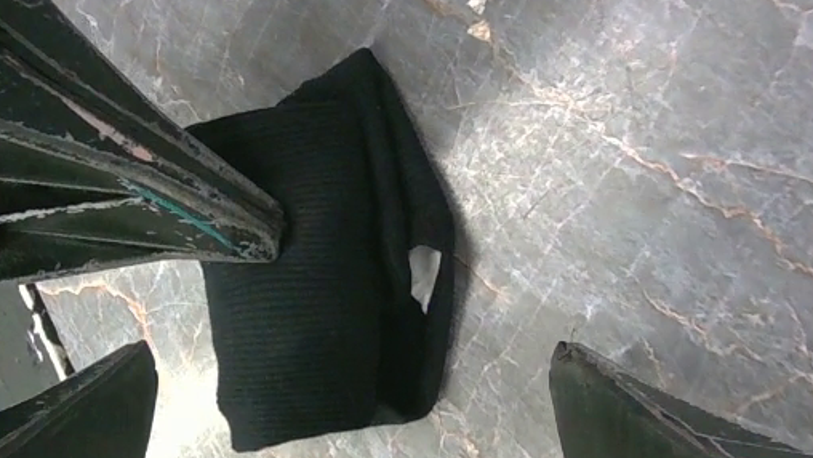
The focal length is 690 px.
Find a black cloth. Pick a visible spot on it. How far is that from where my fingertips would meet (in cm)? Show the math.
Where the fingertips would meet: pixel (352, 357), depth ≈ 15.0 cm
Black cloth: pixel (327, 341), depth ≈ 17.6 cm
Ahead = object depth - fingertip depth = 17.6 - 15.0 = 2.6 cm
Right of the fingertips ≈ -0.7 cm
Down from the fingertips ≈ -0.1 cm
Total distance = √(ahead² + right² + down²) = √(2.6² + (-0.7)² + (-0.1)²) = 2.7 cm
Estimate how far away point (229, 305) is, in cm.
18.4
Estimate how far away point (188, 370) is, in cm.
24.9
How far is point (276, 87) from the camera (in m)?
0.22
